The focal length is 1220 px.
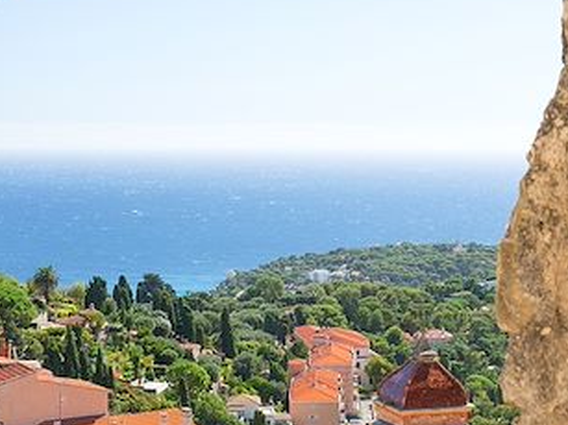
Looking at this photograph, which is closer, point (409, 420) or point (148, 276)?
point (409, 420)

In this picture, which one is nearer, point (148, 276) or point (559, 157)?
point (559, 157)

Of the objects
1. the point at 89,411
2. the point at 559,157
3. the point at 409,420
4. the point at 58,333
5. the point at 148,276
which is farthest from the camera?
the point at 148,276

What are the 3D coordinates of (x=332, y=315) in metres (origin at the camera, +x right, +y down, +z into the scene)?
(2.24, 4.78, 56.62)

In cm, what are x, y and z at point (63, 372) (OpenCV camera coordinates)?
(-591, 431, 3309)

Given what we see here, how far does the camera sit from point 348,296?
60.7m

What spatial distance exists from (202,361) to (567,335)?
129 ft

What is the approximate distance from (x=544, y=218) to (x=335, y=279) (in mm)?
75457

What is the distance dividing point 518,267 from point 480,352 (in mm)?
39034

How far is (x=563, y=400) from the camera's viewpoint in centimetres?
339

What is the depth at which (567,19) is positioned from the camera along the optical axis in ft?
11.2

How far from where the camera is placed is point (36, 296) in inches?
1828

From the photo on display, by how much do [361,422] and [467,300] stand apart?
16307 millimetres

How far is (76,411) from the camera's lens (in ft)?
93.2

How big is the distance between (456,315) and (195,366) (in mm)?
16937

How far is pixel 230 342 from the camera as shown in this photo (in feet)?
151

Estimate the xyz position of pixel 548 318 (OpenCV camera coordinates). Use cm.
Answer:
(75, 30, 342)

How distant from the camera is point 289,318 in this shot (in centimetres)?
5556

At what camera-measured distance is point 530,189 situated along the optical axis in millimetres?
3489

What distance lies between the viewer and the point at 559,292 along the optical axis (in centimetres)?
339

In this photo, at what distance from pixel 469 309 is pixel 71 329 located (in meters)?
23.2

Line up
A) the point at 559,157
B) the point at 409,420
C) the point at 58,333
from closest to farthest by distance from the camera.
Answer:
the point at 559,157, the point at 409,420, the point at 58,333
